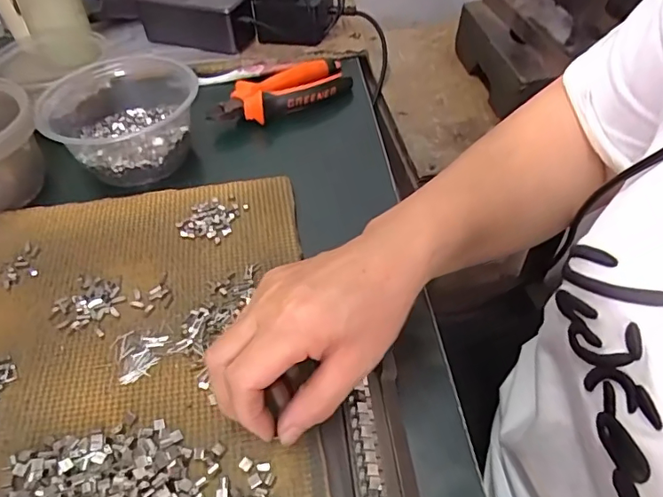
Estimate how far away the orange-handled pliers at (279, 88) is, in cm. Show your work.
Opposite edges: (207, 116), (346, 76)
True size across the view ≈ 14.5 cm
Size in pixels = √((346 - 207)² + (116 - 76)²) = 145 px
Focal length ≈ 510 px
Distance from the camera = focal length · true size / size in pixels = 510 · 14.5 / 145 = 51.0 cm
